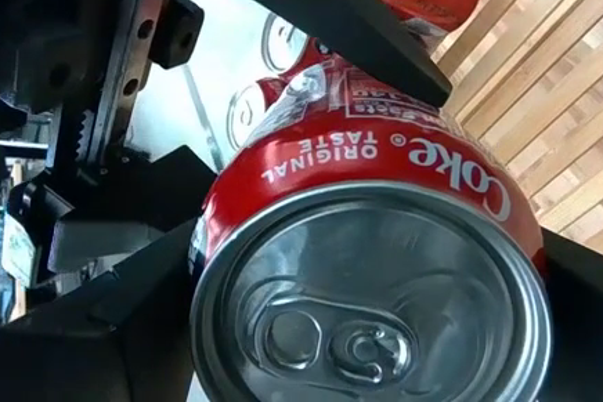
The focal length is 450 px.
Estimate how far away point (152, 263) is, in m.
0.077
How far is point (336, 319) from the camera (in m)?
0.072
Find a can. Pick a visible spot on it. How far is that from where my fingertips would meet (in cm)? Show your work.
Where the fingertips would meet: at (352, 235), depth ≈ 11.0 cm
Can: at (368, 241), depth ≈ 7.0 cm
Forward = object depth − fingertip depth = 7.0 − 11.0 = -4.0 cm
Right of the fingertips ≈ -0.1 cm
Down from the fingertips ≈ -0.6 cm
Straight-line distance = √(forward² + right² + down²) = √((-4.0)² + (-0.1)² + (-0.6)²) = 4.0 cm
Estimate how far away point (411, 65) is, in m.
0.099
